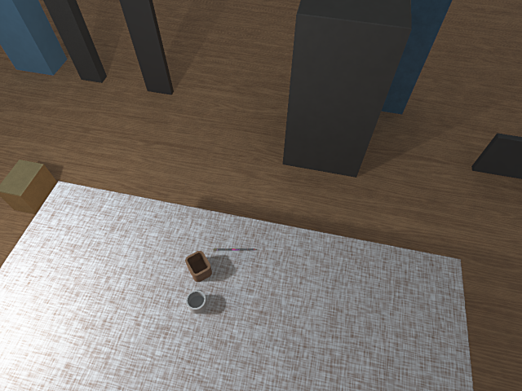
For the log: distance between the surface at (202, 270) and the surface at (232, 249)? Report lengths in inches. 4.6
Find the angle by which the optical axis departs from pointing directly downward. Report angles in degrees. 34
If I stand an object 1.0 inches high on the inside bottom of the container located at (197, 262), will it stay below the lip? Yes
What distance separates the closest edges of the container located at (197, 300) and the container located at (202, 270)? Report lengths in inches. 1.6
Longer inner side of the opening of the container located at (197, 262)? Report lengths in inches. 2.4
